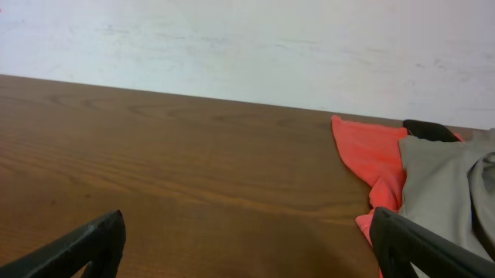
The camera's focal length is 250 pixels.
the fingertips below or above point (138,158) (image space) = below
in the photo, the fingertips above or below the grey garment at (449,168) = below
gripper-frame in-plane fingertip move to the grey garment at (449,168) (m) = 0.255 to the right, then 0.093 down
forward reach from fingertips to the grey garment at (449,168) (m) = 0.198
